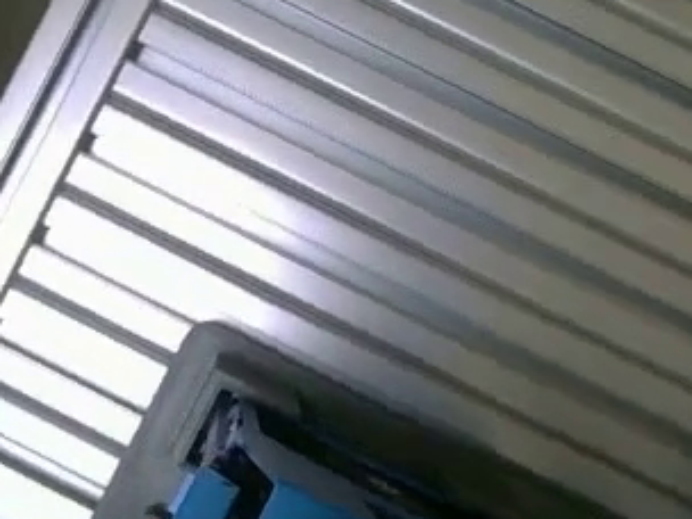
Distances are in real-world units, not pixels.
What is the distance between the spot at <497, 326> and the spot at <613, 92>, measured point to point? I'd say 10.1 centimeters.
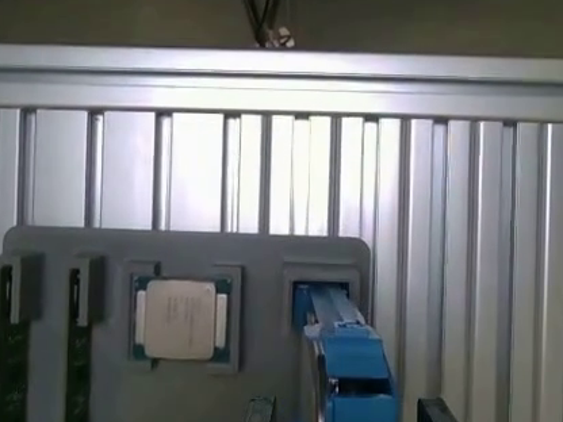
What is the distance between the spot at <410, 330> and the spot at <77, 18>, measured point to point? I'd say 111.9 centimeters.
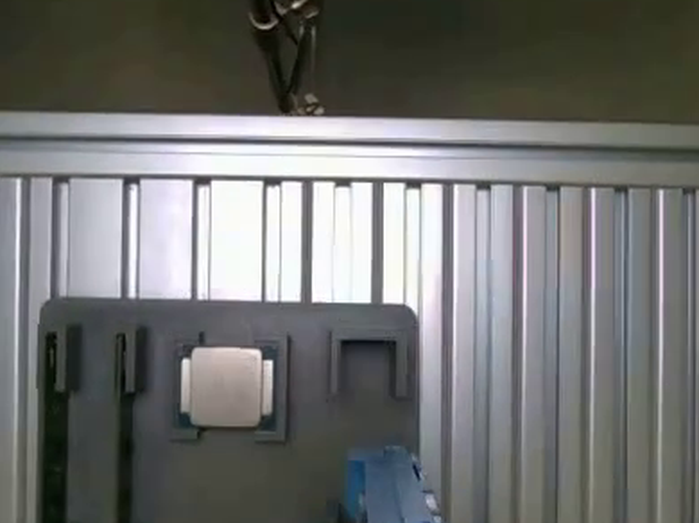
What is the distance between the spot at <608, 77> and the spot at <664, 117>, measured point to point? I'd say 12.4 centimeters.
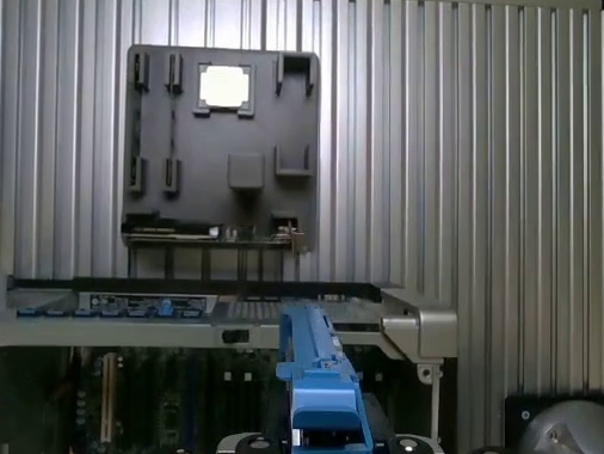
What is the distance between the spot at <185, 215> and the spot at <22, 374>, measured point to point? I'd say 20.6 centimeters.
